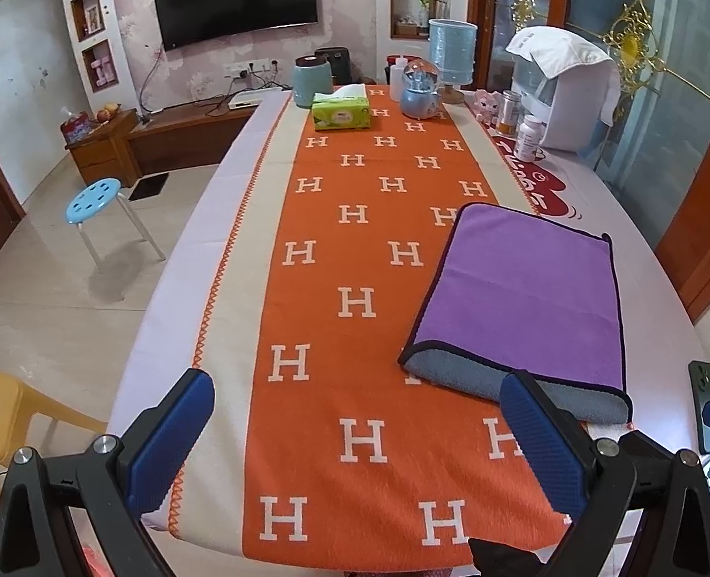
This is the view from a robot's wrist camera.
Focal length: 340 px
* **farther from lens, the surface at <331, 19> or the surface at <524, 318>:** the surface at <331, 19>
* **farther from lens, the surface at <259, 502> or the surface at <258, 188>:** the surface at <258, 188>
* **farther from lens, the surface at <309, 25> or the surface at <239, 254>:** the surface at <309, 25>
* **measured depth of the surface at <539, 47>:** 55.8 cm
